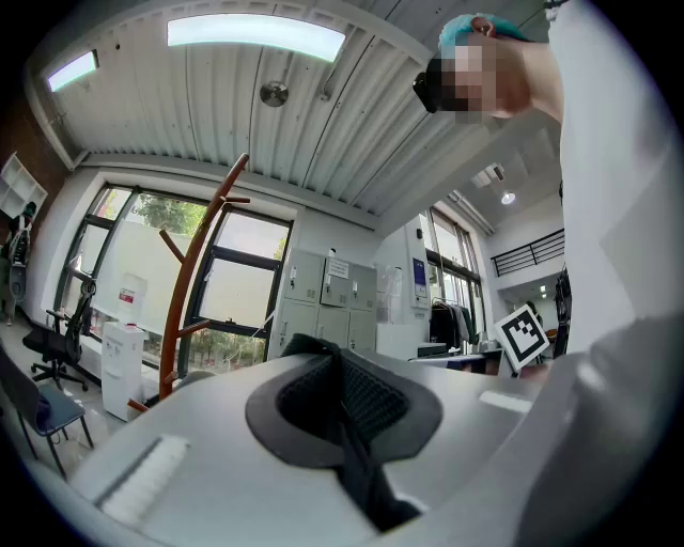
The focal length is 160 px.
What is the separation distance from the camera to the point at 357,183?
1.958 m

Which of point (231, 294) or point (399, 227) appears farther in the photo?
point (399, 227)

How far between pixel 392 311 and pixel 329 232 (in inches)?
51.76

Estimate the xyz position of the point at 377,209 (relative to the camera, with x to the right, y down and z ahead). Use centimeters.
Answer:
(60.0, -94.7, 239.9)

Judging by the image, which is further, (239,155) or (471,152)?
(239,155)

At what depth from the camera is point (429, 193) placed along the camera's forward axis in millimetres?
1628

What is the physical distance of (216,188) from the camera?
5.254 feet

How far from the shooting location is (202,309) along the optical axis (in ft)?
4.806

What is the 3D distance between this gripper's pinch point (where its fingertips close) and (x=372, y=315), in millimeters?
1476

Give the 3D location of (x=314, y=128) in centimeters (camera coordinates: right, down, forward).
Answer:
(-24.4, -140.8, 128.7)

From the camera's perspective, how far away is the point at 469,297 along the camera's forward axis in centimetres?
412.9

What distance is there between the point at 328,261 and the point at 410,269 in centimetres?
177.5

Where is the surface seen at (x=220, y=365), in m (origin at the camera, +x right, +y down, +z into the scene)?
(-1.351, 1.093, 1.432)

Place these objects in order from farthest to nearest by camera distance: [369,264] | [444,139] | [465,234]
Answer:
[465,234] → [369,264] → [444,139]

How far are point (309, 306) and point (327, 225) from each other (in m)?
1.280

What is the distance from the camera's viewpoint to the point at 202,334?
1.414 metres

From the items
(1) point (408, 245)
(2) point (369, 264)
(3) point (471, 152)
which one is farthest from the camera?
(1) point (408, 245)

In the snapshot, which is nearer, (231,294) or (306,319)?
(306,319)

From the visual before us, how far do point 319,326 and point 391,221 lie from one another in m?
1.771

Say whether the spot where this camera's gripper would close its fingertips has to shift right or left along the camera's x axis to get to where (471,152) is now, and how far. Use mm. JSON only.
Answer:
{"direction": "right", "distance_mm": 1247}

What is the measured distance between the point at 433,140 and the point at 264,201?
206.6 cm

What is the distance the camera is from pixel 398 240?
2721mm

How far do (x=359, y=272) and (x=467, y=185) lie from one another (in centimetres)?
517.8

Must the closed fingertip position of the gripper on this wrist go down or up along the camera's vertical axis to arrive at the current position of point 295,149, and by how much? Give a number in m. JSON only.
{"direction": "up", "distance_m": 1.397}

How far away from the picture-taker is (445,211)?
4.661 m

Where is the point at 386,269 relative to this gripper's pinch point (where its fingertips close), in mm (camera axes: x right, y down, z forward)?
(556, -60, 1783)

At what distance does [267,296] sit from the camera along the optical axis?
182.7 centimetres
